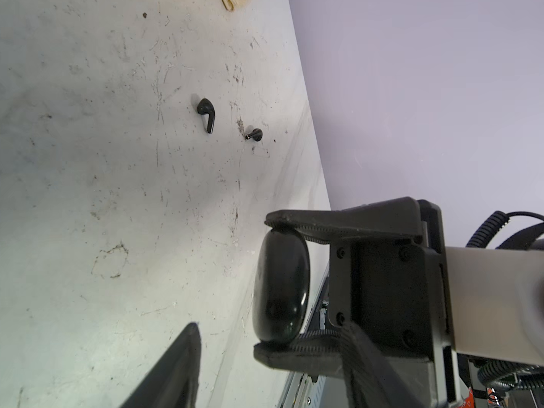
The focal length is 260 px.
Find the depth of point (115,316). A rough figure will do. 175 mm
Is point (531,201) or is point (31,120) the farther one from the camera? point (531,201)
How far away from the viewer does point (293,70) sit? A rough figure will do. 544 mm
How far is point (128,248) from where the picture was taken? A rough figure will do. 186 mm
